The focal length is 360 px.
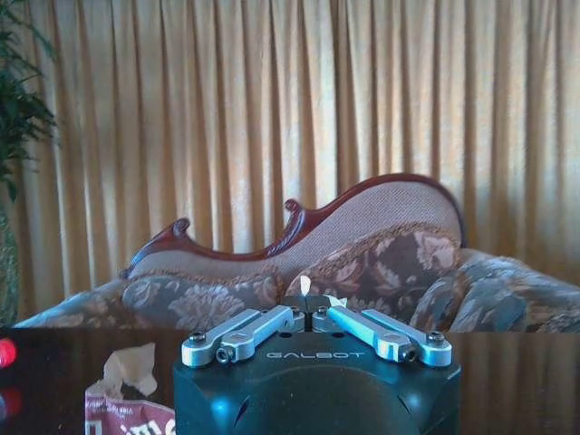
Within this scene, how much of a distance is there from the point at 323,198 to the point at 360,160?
1.078ft

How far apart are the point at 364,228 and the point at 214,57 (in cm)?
147.4

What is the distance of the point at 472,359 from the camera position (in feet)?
1.480

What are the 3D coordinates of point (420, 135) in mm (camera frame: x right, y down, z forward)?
(823, -521, 2180)

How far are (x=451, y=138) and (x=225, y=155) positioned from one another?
140.9 centimetres

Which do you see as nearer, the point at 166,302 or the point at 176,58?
the point at 166,302

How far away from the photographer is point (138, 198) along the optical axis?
7.754ft

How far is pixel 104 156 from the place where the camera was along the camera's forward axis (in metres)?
2.350

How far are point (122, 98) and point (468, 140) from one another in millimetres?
2201

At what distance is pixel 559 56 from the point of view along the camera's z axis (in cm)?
206.4

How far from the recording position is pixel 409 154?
2.199m

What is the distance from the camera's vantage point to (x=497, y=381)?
40.0 cm

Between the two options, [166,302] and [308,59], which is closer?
[166,302]

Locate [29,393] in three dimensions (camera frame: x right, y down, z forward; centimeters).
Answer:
(-29.3, 19.8, 40.0)

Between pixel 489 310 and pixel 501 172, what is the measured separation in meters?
1.602

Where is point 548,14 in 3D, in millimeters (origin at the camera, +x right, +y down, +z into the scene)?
(1523, -1193, 2051)

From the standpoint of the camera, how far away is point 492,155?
2139mm

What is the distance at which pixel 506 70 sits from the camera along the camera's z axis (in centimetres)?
209.4

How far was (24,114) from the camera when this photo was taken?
1829 millimetres

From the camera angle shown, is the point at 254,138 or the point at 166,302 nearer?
the point at 166,302

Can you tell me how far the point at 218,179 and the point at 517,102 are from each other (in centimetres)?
187.4
